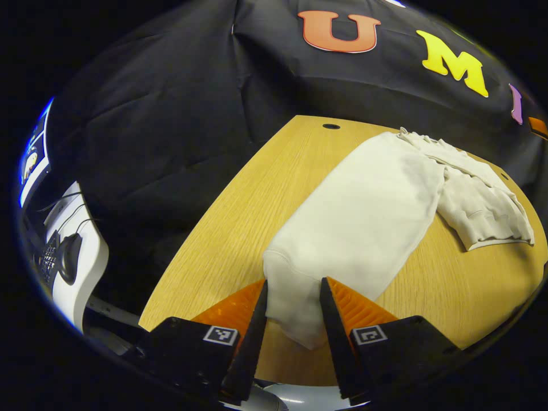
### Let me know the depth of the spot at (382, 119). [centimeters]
49.9 cm

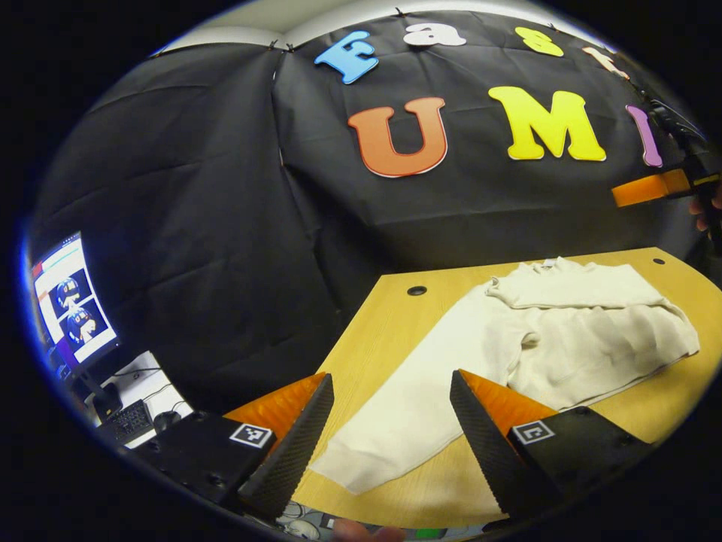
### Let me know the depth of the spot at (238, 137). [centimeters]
58.1 cm

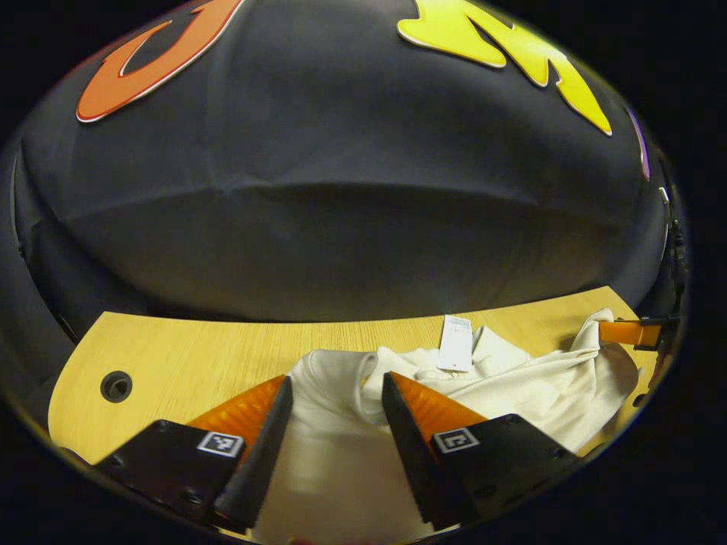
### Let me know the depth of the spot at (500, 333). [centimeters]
26.1 cm

